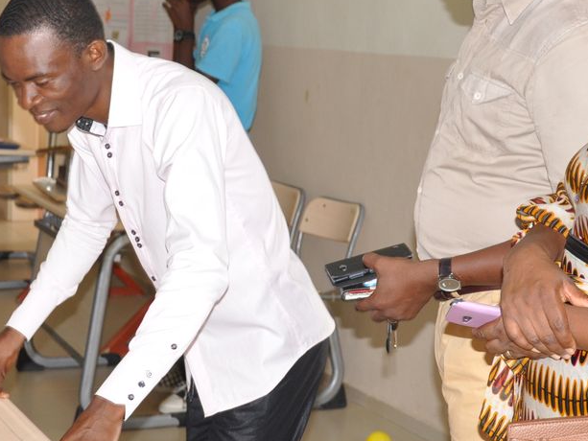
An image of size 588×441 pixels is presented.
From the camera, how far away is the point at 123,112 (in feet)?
6.72

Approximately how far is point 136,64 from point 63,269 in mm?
512

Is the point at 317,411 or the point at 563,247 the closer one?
the point at 563,247

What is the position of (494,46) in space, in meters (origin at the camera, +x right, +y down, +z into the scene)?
(0.37, -0.33, 2.31)

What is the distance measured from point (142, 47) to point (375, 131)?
2402 mm

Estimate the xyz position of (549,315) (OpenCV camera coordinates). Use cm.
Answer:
(31, 12, 152)

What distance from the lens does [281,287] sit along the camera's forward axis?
87.9 inches

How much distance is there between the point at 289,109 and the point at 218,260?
367 centimetres

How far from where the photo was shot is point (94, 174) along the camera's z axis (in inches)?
91.2

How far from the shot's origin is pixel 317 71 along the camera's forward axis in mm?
5335

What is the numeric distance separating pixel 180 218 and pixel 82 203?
48cm

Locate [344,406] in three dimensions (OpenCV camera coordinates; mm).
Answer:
(208, 774, 5129)

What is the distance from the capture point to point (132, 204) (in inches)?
86.2

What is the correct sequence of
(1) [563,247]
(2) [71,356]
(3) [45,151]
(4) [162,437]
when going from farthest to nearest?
1. (3) [45,151]
2. (2) [71,356]
3. (4) [162,437]
4. (1) [563,247]

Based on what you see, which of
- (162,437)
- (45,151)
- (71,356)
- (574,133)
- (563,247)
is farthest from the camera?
(45,151)

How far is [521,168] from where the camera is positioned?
7.55ft

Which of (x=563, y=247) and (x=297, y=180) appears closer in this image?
(x=563, y=247)

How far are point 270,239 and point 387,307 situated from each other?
0.88ft

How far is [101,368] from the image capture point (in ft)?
17.7

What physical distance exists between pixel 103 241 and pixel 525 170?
83 cm

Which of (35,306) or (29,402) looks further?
(29,402)

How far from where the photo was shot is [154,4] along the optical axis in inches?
263

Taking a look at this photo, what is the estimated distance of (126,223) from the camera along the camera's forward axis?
2244 mm
